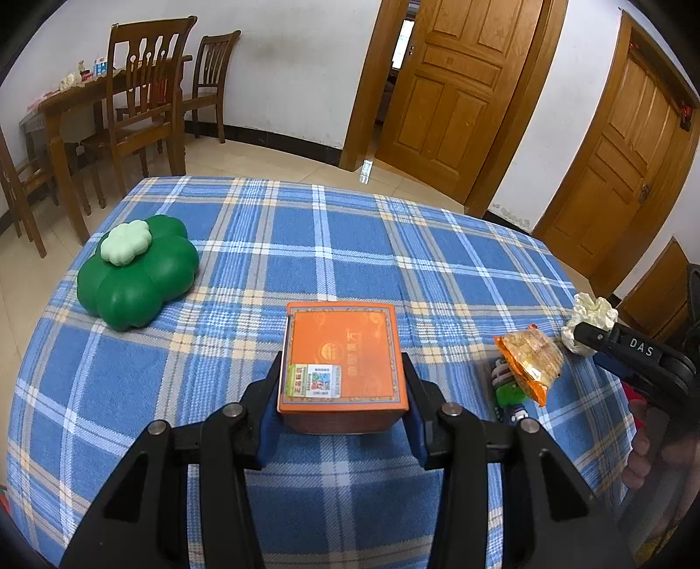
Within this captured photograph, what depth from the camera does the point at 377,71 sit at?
1.167 meters

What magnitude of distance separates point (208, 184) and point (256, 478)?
27.0cm

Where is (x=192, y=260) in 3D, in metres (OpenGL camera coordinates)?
(-0.099, 0.019, -0.152)

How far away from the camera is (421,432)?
69 mm

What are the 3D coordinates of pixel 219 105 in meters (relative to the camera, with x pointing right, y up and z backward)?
(-0.922, 1.330, -1.448)

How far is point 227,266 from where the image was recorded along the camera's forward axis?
0.177m

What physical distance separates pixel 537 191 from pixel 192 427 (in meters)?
1.811

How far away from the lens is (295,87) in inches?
53.23

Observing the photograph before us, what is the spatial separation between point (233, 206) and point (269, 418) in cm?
20.7

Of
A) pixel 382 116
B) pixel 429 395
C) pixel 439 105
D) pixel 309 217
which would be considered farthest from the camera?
pixel 382 116

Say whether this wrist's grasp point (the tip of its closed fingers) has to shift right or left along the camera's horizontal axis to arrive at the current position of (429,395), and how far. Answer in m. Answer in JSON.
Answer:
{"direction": "right", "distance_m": 0.028}

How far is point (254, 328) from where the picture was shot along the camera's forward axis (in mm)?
150

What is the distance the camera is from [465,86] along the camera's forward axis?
123.2cm

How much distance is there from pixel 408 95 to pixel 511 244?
70.24 inches

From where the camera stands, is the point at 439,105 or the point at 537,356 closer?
the point at 537,356

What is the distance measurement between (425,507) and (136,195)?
14.17 inches

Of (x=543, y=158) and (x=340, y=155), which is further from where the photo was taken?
(x=340, y=155)

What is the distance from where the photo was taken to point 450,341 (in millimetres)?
172

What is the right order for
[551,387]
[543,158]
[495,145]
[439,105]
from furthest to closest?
[439,105]
[495,145]
[543,158]
[551,387]

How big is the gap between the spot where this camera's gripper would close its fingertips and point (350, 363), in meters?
0.041

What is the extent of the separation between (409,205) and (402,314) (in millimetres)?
160

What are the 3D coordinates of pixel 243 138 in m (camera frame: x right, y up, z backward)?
(-0.794, 1.153, -1.717)

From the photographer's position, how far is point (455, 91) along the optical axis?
129.7 cm

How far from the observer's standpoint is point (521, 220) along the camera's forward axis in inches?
56.14

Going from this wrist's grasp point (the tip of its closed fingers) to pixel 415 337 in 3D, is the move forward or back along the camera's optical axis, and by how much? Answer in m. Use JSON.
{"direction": "forward", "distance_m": 0.039}

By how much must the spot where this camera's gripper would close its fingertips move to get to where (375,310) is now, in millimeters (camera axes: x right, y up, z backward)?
(11, 27, 25)
